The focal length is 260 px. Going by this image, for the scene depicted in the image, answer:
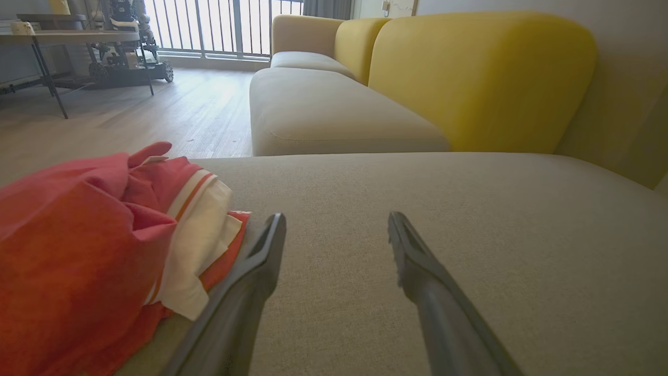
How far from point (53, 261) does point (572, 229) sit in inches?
19.53

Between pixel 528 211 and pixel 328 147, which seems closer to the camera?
pixel 528 211

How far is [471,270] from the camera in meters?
0.262

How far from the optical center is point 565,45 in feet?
1.945

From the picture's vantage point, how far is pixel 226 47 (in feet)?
9.644

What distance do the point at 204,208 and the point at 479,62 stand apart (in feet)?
2.533

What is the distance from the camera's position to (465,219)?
0.328 meters

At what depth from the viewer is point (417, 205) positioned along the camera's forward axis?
13.50 inches

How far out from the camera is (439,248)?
0.924 ft

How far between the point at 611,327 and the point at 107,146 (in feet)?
5.451

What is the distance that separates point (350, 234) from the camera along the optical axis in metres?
0.286

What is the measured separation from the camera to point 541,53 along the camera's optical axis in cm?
60.4

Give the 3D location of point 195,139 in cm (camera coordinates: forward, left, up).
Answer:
(130.9, 70.6, 24.7)

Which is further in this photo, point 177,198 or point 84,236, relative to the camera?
point 177,198

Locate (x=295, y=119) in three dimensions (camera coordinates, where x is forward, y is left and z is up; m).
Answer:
(0.709, 0.105, 0.190)

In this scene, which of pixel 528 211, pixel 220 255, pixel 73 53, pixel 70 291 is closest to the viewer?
pixel 70 291

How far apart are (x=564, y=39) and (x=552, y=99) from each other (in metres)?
0.143

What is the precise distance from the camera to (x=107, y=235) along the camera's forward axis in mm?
123

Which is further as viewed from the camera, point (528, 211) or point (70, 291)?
point (528, 211)

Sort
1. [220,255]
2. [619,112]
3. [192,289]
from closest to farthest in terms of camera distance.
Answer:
[192,289]
[220,255]
[619,112]

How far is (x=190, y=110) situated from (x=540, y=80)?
1.809 m

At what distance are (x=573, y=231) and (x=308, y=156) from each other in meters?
0.394

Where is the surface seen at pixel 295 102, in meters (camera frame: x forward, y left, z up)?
(0.826, 0.123, 0.275)
